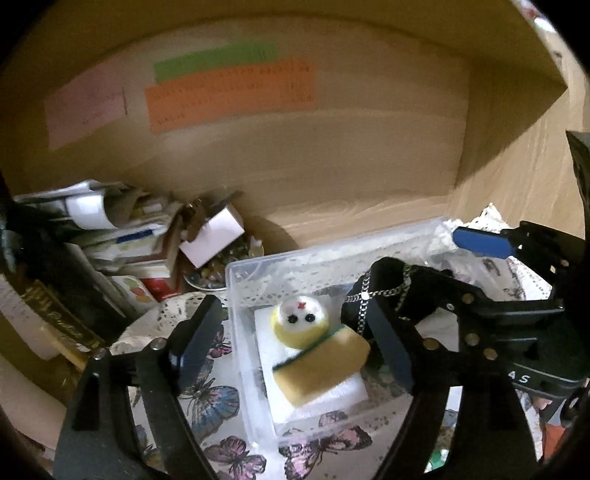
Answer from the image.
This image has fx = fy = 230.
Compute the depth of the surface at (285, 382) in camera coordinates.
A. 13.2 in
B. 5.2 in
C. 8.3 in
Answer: B.
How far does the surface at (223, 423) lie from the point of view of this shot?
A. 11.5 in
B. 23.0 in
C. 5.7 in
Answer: C.
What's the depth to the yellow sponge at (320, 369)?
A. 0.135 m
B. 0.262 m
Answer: A.
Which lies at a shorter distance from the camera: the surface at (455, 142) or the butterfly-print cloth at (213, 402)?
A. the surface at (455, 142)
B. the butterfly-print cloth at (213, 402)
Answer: B.
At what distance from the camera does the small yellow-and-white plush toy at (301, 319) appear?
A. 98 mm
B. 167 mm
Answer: B.
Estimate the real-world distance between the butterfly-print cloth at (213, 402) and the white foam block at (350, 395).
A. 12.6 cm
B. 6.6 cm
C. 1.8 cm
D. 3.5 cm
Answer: A.
